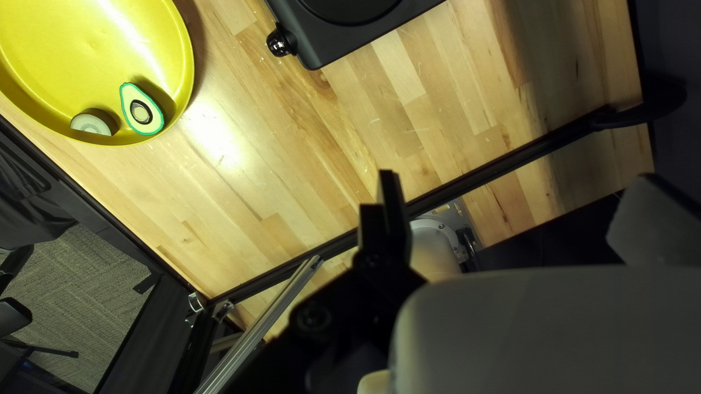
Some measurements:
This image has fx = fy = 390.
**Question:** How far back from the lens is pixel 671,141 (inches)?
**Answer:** About 22.3 in.

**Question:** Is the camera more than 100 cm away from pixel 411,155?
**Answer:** No.

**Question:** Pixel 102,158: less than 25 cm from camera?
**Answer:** No.

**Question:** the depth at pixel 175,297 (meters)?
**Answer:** About 1.557 m.

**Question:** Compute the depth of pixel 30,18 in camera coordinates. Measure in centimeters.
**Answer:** About 45.1 cm.

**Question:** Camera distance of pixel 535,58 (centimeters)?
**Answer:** About 50.8 cm.

